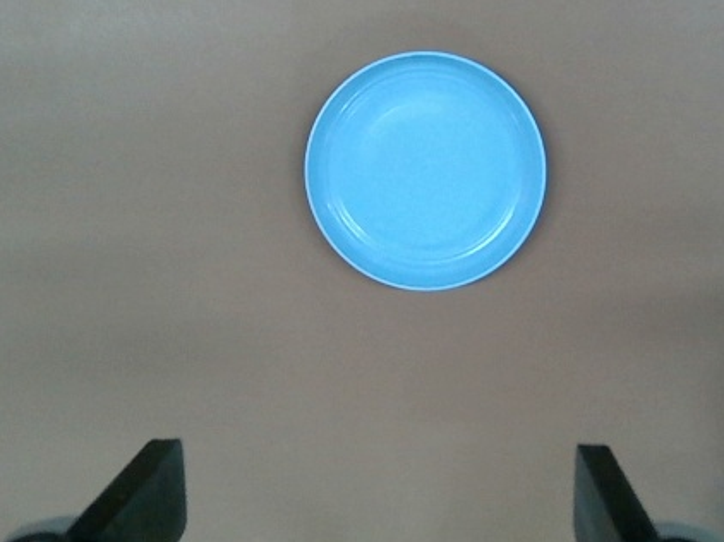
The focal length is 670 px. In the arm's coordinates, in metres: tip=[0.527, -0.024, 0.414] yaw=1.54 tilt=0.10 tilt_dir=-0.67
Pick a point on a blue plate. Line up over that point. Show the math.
Blue plate: at (426, 170)
Where the gripper would land: (441, 194)
Offset right in the picture ~ -0.013 m
Offset up in the picture ~ 0.020 m
Picture right, in the arm's axes = (cos(yaw), sin(yaw)) = (cos(1.54), sin(1.54)) = (0.031, 1.000)
Picture up, in the arm's axes = (-sin(yaw), cos(yaw)) = (-1.000, 0.031)
Move = offset right * picture right + offset up * picture up = -0.013 * (0.031, 1.000) + 0.020 * (-1.000, 0.031) = (-0.020, -0.012) m
Target = tip + move = (0.527, -0.024) + (-0.020, -0.012) = (0.507, -0.036) m
Length of the move = sqrt((-0.020)**2 + (-0.012)**2) = 0.023 m
Lined up already (within 0.02 m)? 0.023 >= 0.02, so no
